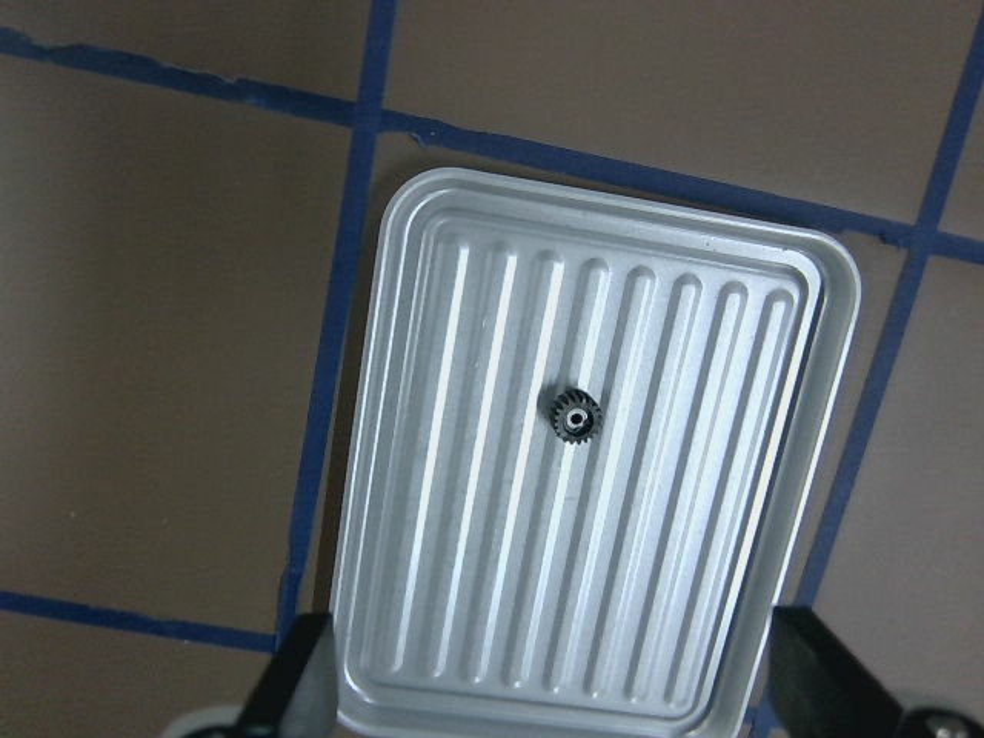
Operator: For a two-finger grasp, how wide is the small dark ribbed bearing gear? Give it in mm.
Robot: Around 23 mm.
